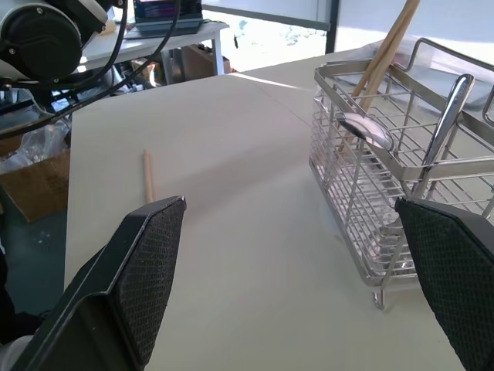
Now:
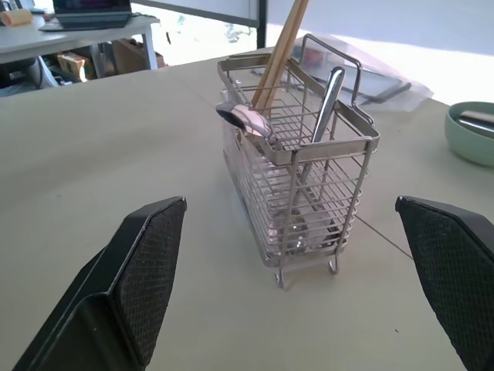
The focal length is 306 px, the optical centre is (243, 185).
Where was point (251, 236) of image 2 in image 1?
[343, 251]
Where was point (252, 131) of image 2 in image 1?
[372, 142]
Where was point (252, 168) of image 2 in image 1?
[357, 180]
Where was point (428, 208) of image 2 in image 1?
on the gripper
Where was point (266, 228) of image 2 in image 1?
[371, 244]
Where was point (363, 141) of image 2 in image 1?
out of view
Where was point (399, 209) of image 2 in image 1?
on the gripper
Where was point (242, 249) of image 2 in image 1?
[335, 263]
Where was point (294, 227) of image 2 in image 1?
[401, 246]
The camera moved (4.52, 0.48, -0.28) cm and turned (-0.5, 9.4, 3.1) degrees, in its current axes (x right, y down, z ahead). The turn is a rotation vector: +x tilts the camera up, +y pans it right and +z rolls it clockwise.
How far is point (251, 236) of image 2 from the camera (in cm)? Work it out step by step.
Match in image 1: (343, 251)
Lens distortion: small
Corrected for the turn = (343, 251) rotated by (0.5, -9.4, -3.1) degrees = (293, 242)
Disparity in x = 293 - 251 = 42 px
Pixels from centre = 293 - 243 = 50 px
Depth = (focal length * move right - pixels from centre * move ahead) / disparity = (306 * 4.52 - 50 * (-0.28)) / 42 = (1383.12 - (-14)) / 42 = 1397.12 / 42 = 33.3 cm
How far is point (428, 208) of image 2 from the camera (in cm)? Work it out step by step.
Match in image 1: it moves with the camera, so can't triangulate
Depth by eye ~ 8.6 cm
